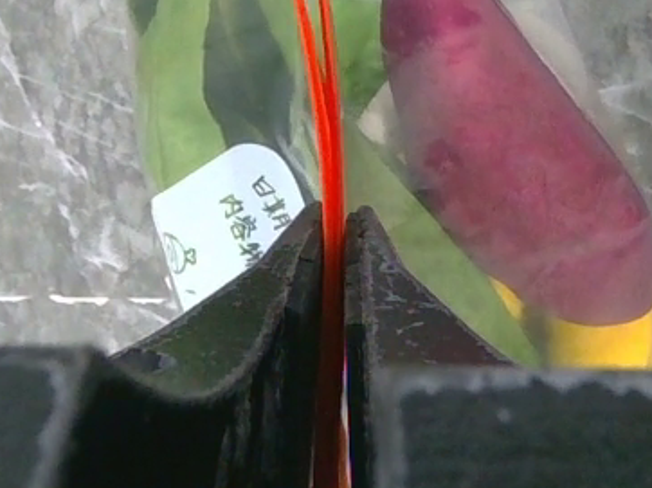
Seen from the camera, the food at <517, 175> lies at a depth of 185 mm.
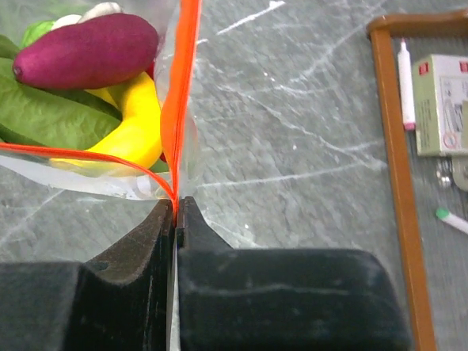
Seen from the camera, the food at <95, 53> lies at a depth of 210 mm.
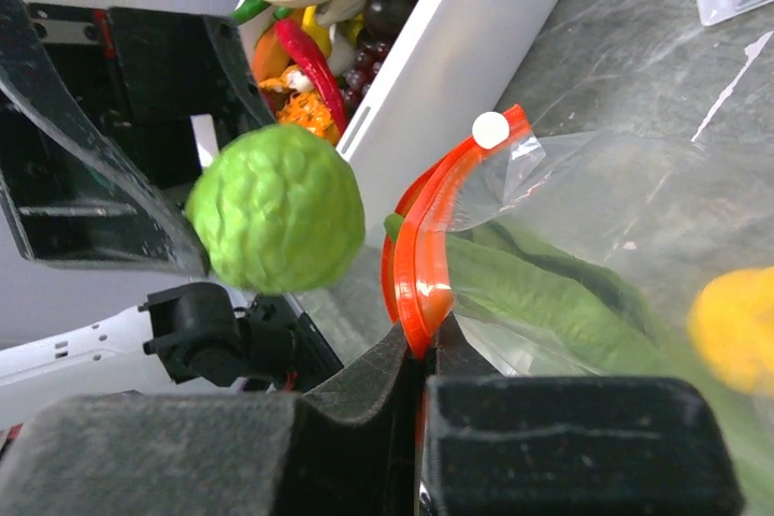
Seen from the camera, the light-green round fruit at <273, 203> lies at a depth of 168 mm.
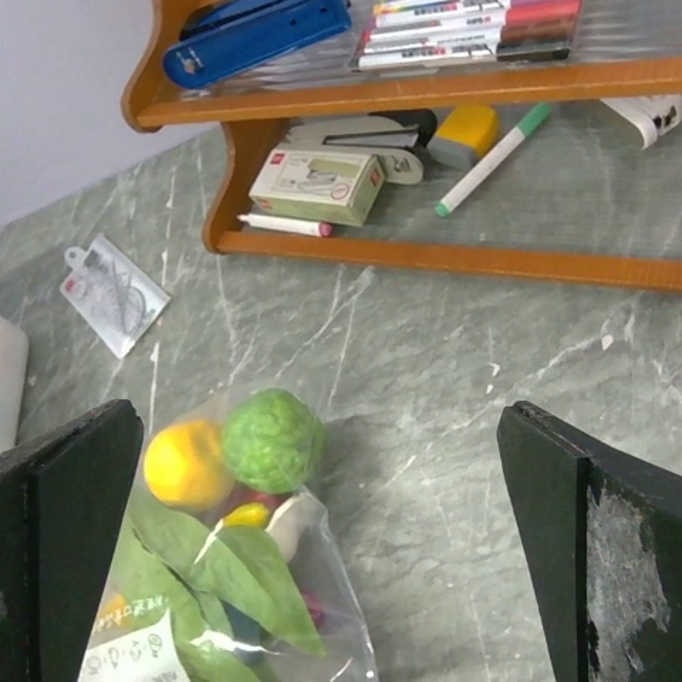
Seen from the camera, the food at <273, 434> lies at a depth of 418 mm.
